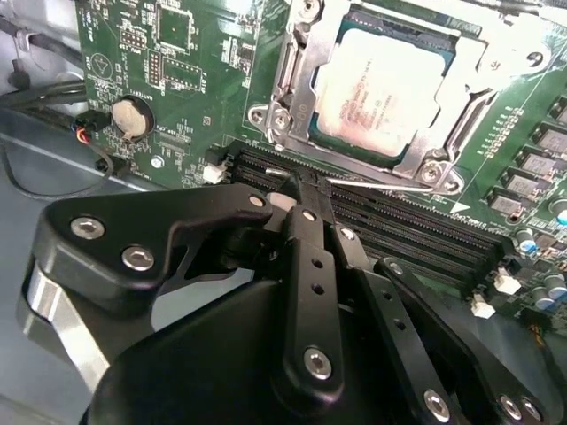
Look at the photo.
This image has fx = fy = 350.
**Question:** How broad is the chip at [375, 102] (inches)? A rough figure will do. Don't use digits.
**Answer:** two inches

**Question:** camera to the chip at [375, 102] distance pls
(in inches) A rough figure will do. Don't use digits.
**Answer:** five inches

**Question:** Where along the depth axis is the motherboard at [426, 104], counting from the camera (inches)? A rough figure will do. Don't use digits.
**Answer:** five inches

